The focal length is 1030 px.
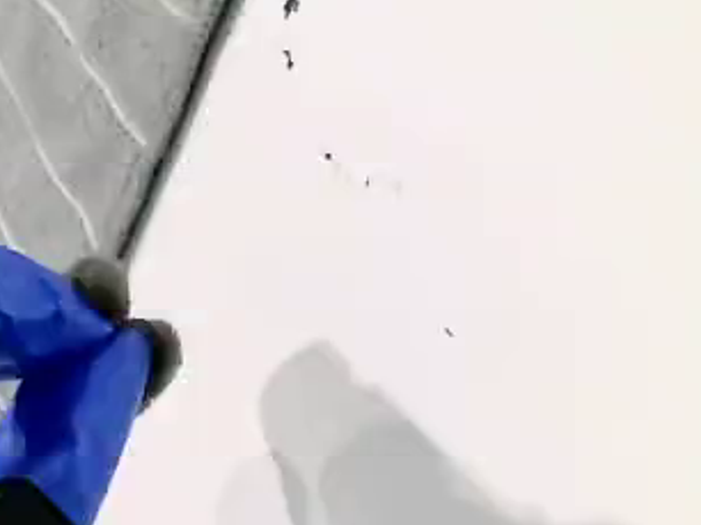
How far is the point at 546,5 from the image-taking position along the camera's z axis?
0.123 metres

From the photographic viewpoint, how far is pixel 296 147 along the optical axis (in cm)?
15.7

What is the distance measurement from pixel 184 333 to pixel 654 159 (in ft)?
0.298

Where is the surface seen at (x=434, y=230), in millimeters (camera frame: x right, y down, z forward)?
(10, -4, 133)

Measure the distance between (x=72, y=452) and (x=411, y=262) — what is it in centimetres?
5.1

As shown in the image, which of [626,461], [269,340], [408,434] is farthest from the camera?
[269,340]

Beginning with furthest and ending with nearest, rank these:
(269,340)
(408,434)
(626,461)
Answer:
(269,340) > (408,434) > (626,461)

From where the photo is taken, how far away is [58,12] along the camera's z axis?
233 mm

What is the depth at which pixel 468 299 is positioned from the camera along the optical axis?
12.7cm

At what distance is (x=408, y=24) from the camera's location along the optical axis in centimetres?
14.1

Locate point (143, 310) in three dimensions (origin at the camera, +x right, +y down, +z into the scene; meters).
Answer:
(-0.038, 0.009, 0.188)

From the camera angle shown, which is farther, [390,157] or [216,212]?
[216,212]

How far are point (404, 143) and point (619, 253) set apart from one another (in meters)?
0.037

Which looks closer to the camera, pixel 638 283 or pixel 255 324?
pixel 638 283

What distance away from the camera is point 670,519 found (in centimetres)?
10.5

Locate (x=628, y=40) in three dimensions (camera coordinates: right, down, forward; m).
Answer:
(0.029, -0.024, 0.114)

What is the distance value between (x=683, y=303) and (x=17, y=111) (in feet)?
0.608

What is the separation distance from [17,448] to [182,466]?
6.7cm

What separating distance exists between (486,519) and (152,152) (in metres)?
0.097

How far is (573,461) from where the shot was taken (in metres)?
0.114

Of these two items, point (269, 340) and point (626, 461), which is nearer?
point (626, 461)

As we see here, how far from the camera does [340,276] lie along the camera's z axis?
5.74 inches

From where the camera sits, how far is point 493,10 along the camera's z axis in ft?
0.424
